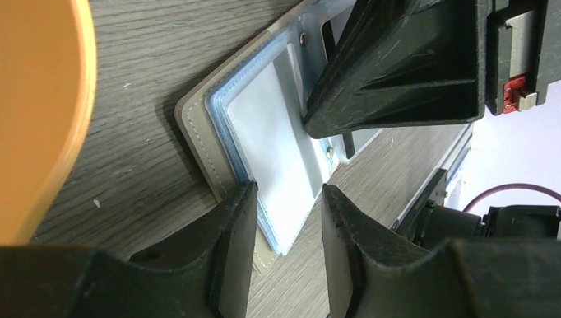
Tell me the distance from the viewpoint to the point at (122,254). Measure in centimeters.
12 cm.
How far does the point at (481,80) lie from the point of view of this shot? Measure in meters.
0.13 m.
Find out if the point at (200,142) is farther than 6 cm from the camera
Yep.
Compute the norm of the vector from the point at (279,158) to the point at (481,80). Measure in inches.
3 in.
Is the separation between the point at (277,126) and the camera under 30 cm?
Yep.
